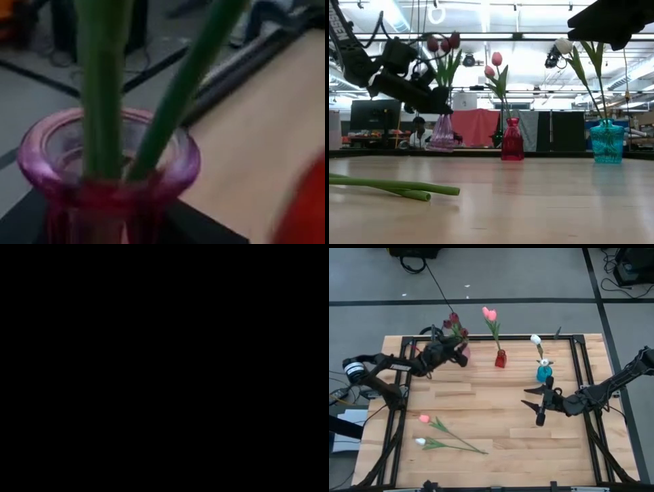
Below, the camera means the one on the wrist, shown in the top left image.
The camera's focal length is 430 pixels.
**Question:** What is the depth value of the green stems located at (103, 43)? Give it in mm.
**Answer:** 70 millimetres

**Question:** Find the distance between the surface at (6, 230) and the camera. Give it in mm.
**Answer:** 75 millimetres

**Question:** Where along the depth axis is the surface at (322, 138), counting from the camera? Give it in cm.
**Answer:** 39.8 centimetres

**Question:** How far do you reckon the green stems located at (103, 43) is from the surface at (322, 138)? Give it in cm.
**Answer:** 35.9 centimetres

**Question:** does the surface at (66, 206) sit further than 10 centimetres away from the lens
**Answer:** no

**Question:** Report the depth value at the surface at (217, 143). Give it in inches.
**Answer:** 15.1 inches

